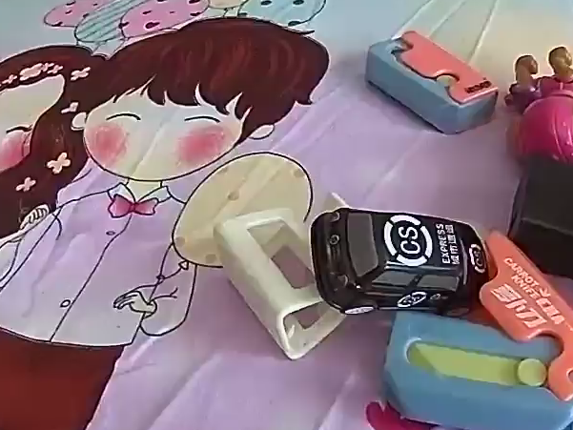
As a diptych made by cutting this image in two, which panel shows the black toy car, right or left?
right
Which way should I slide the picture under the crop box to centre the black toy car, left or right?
left
